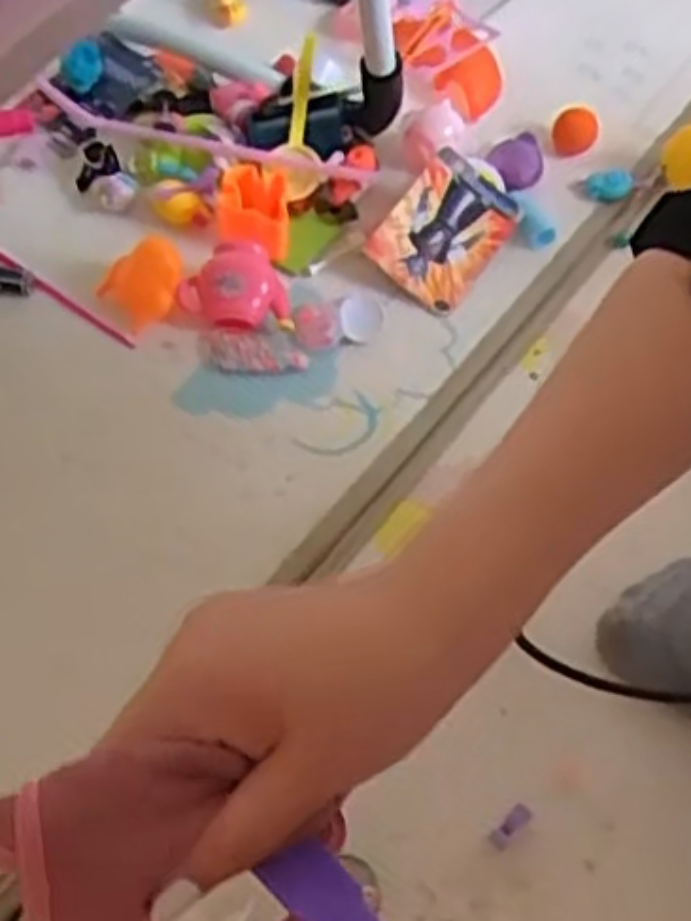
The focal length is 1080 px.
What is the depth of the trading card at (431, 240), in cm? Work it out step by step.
Edge pixels: (494, 169), (396, 288)
True span ≈ 8.4 cm
Span in pixels = √((494 − 396)² + (288 − 169)²) = 154 px
Depth = focal length × true span / span in pixels = 1080 × 8.4 / 154 = 58.9 cm
